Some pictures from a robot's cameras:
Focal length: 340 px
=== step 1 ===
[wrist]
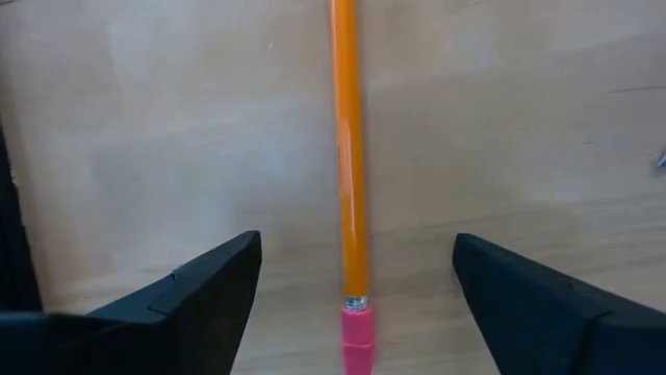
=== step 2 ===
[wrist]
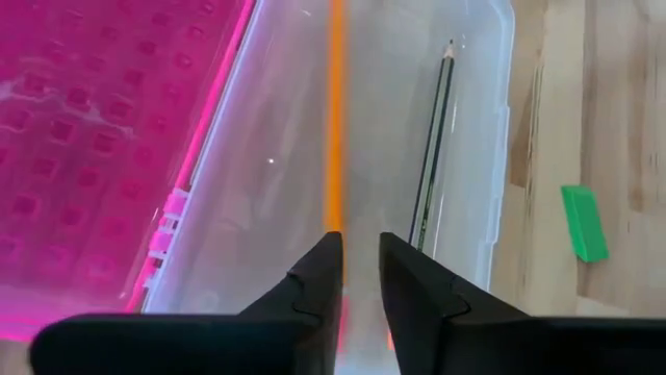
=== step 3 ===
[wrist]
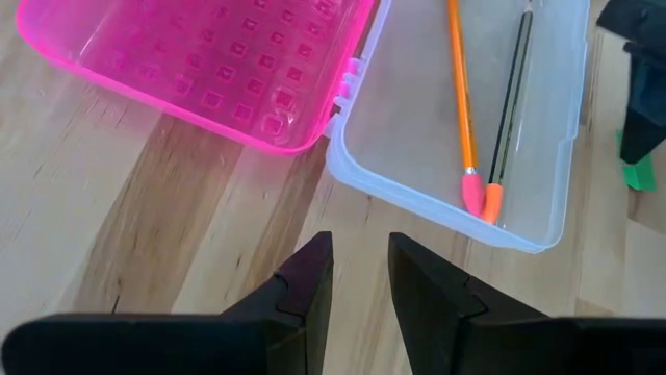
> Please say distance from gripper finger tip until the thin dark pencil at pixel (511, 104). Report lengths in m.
About 0.182 metres
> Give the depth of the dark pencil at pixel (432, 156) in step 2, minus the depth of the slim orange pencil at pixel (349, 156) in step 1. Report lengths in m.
0.092 metres
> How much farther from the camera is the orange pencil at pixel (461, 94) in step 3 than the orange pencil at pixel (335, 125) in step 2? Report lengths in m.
0.034 metres
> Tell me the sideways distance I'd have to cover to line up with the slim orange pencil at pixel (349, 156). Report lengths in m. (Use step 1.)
Left: 0.006 metres
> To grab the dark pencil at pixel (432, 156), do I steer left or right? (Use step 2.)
Right
